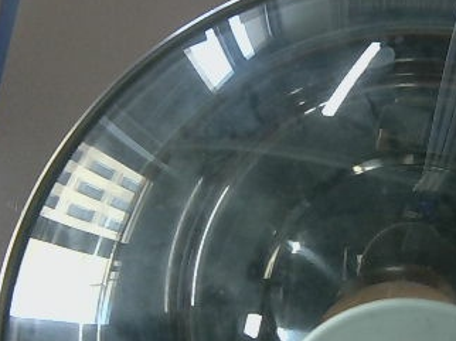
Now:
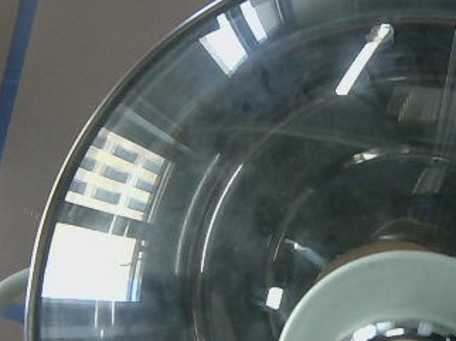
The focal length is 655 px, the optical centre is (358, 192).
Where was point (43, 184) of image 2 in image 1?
[27, 177]
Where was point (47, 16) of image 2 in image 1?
[33, 1]
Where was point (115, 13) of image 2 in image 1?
out of view
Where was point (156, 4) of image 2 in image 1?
out of view
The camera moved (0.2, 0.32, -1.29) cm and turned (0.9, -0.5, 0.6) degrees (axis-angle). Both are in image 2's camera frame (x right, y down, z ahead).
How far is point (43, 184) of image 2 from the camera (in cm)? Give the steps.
Match in image 1: (27, 177)
Lens distortion: small
With the camera's turn undone = (27, 177) rotated by (-0.9, 0.5, -0.6) degrees = (34, 191)
Shift in x = 34 - 43 = -9 px, too small to triangulate
Depth ≈ 35.2 cm
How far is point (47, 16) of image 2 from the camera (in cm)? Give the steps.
Match in image 1: (33, 1)
Lens distortion: small
With the camera's turn undone = (33, 1) rotated by (-0.9, 0.5, -0.6) degrees = (40, 16)
Shift in x = 40 - 47 = -7 px, too small to triangulate
Depth ≈ 34.9 cm
